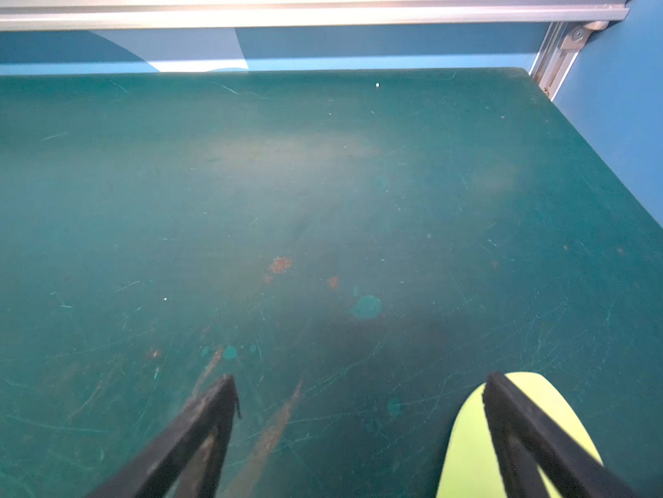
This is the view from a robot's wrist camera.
From the viewpoint of this photo, pixel (436, 336) is 0.166 m away.
From the viewpoint of this photo, pixel (500, 89) is 0.310 m away.
From the viewpoint of this photo, pixel (388, 430) is 0.144 m away.
From the viewpoint of this photo, pixel (103, 220) is 0.235 m away.
From the viewpoint of this photo, pixel (336, 478) is 0.137 m away.
From the viewpoint of this photo, pixel (233, 190) is 0.244 m away.
Seen from the camera, pixel (659, 340) lies at a depth of 0.153 m.
